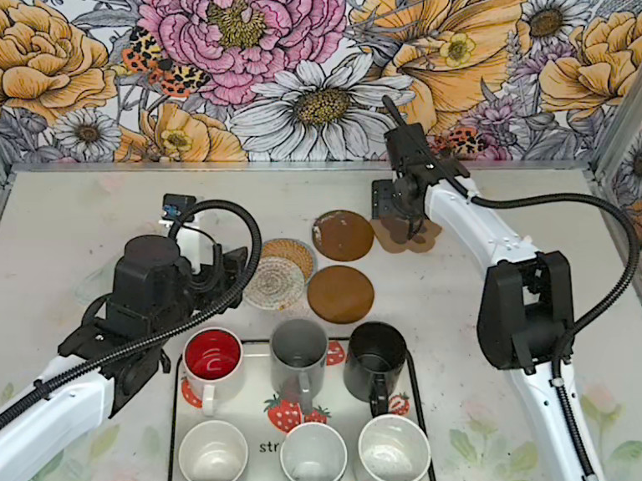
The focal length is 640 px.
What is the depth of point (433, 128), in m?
1.23
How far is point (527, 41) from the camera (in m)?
1.08
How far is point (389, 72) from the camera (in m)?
1.13
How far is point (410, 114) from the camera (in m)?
1.20
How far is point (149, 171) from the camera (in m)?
1.26
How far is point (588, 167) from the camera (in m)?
1.29
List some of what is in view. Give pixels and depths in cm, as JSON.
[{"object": "red interior mug", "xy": [211, 355], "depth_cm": 94.9}, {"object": "white mug purple handle", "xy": [213, 455], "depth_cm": 86.6}, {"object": "grey mug", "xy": [298, 356], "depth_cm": 93.6}, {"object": "black mug", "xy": [375, 357], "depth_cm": 94.8}, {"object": "white mug blue handle", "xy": [312, 458], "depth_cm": 86.2}]
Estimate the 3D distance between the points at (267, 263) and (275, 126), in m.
0.29
